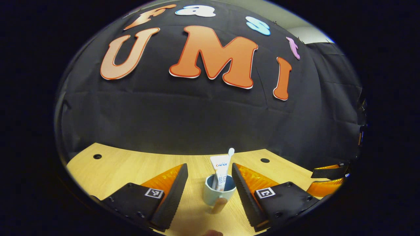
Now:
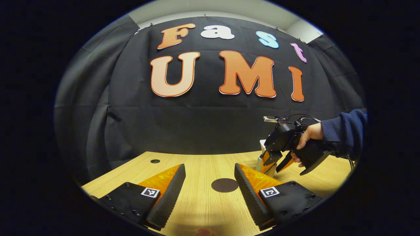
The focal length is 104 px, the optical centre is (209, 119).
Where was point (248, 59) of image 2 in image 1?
[222, 37]
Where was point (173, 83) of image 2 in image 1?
[119, 63]
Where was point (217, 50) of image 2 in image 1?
[184, 26]
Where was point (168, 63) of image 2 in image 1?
[124, 42]
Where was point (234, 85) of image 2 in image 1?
[192, 65]
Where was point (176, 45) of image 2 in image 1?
[142, 24]
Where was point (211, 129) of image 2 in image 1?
[154, 124]
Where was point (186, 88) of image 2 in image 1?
[129, 68]
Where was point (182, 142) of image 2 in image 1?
[124, 137]
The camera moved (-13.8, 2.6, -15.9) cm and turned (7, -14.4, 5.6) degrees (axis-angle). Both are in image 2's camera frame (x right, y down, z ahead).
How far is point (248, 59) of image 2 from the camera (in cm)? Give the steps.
In image 1: (222, 37)
Lens distortion: too large to triangulate
Depth by eye ≈ 53.7 cm
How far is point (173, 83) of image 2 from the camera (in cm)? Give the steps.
In image 1: (119, 63)
Lens distortion: too large to triangulate
Depth by eye ≈ 55.9 cm
